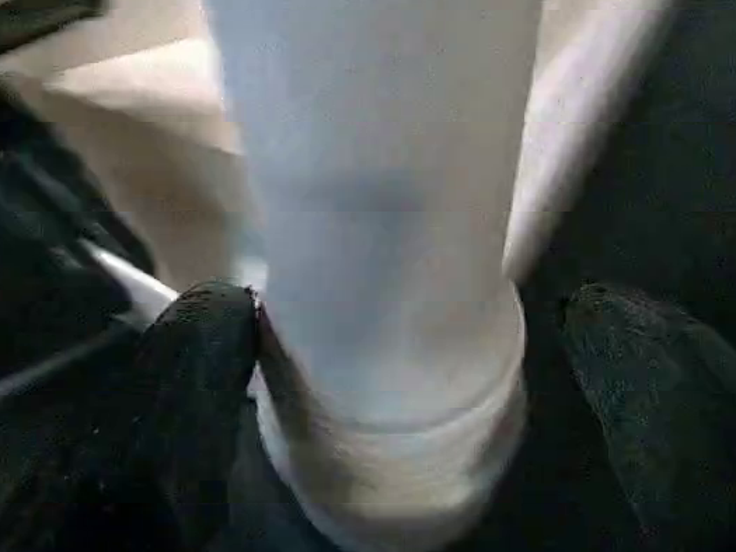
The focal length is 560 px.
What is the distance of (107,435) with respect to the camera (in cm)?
6.2

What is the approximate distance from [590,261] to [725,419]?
0.336 feet

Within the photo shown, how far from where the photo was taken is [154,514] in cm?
6.2

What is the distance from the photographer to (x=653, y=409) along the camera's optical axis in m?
0.074

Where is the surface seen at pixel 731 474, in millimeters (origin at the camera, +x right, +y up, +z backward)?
(42, -23, -62)

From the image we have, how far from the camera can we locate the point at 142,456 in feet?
0.201

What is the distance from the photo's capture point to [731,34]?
0.259 meters

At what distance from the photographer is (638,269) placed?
0.159m

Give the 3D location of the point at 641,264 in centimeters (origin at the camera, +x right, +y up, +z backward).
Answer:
(8.1, 0.4, -16.1)

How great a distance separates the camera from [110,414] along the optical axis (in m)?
0.065

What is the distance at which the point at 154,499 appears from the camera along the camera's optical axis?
6.2 cm

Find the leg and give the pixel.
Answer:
(379,272)
